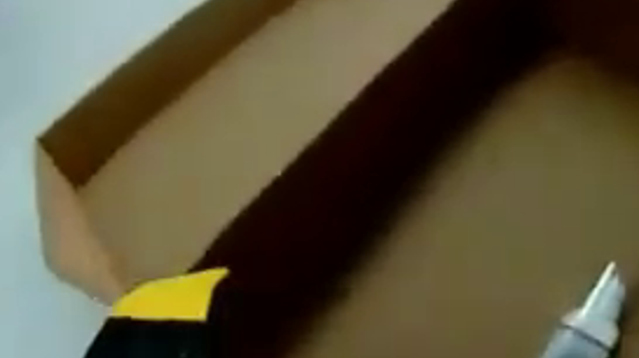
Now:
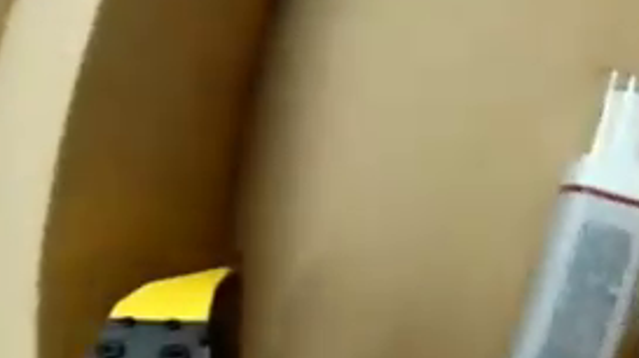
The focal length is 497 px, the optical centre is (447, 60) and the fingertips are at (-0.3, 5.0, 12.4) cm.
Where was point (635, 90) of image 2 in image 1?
[619, 277]
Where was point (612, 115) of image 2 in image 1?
[602, 290]
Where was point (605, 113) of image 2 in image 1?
[598, 287]
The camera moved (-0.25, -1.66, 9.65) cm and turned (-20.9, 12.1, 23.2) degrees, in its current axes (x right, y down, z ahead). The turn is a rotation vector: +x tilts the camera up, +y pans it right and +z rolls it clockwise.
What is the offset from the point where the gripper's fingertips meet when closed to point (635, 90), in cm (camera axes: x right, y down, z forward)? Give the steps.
Same point in image 1: (619, 277)
Lens distortion: too large to triangulate
Estimated depth ≈ 15.3 cm
Right of the camera ≈ 6.1 cm
Down from the camera ≈ 1.0 cm
From the fingertips = (right, down, depth) - fingertips = (6.1, 1.0, 15.3) - (-0.3, 5.0, 12.4) = (6.4, -4.0, 2.9) cm
Is that point where the fingertips would close? no
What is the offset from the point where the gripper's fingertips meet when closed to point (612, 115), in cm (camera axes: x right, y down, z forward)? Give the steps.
Same point in image 1: (602, 290)
Lens distortion: too large to triangulate
Estimated depth ≈ 14.7 cm
Right of the camera ≈ 5.1 cm
Down from the camera ≈ 1.7 cm
From the fingertips = (right, down, depth) - fingertips = (5.1, 1.7, 14.7) - (-0.3, 5.0, 12.4) = (5.4, -3.3, 2.3) cm
Is that point where the fingertips would close? no
